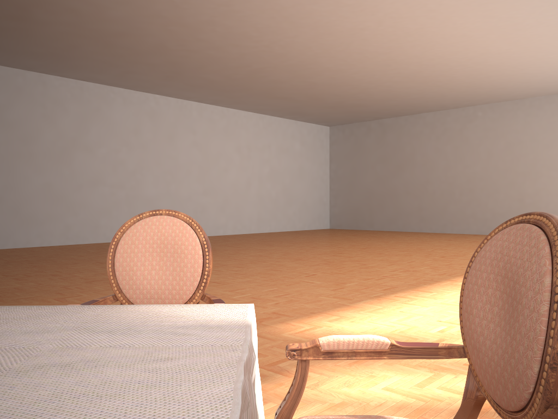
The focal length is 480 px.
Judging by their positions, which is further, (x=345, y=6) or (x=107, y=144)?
(x=107, y=144)

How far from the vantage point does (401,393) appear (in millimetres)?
2419

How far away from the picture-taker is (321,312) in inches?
168

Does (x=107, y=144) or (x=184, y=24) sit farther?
(x=107, y=144)

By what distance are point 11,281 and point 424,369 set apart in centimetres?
529

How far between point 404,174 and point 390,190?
0.73 m

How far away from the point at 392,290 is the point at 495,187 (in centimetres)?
1087

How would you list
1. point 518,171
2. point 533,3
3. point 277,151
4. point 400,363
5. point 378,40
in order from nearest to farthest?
point 400,363 → point 533,3 → point 378,40 → point 518,171 → point 277,151

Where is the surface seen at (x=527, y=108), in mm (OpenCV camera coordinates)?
(7194, -3100, 14005)

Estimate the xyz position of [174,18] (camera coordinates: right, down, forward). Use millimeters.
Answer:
(-1707, -3220, 7903)

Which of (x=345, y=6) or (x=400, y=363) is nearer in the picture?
(x=400, y=363)

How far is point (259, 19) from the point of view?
798 centimetres

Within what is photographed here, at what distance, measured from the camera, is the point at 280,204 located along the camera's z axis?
55.9ft

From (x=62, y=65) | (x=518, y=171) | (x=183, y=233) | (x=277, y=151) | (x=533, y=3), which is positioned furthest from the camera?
(x=277, y=151)

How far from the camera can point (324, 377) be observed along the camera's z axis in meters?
2.65

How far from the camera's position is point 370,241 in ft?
40.8

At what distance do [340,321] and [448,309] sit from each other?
44.3 inches

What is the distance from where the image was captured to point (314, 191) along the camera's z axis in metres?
18.3

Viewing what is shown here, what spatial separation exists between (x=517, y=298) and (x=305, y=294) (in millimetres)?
4262

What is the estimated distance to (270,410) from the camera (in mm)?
2225

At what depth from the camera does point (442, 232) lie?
52.0 feet

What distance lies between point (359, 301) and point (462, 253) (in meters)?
5.37

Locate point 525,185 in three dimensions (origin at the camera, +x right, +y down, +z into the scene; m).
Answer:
(7.18, -0.86, 14.07)
